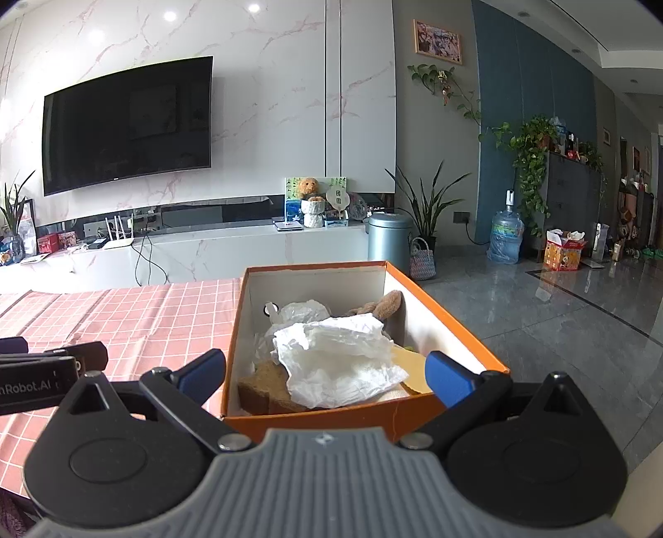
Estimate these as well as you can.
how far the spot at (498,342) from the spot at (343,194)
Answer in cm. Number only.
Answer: 121.0
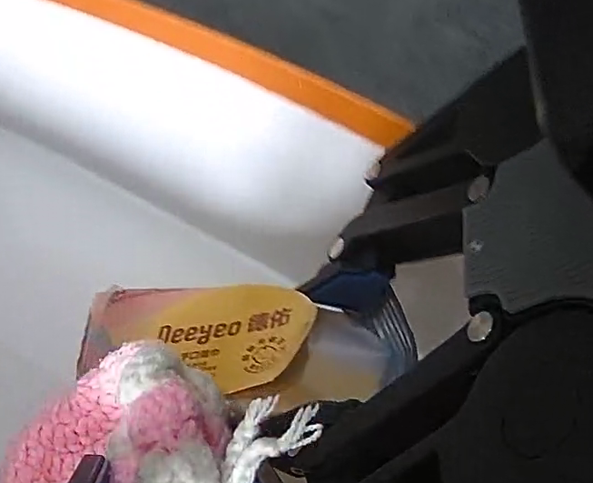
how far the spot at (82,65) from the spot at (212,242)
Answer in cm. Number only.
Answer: 10.2
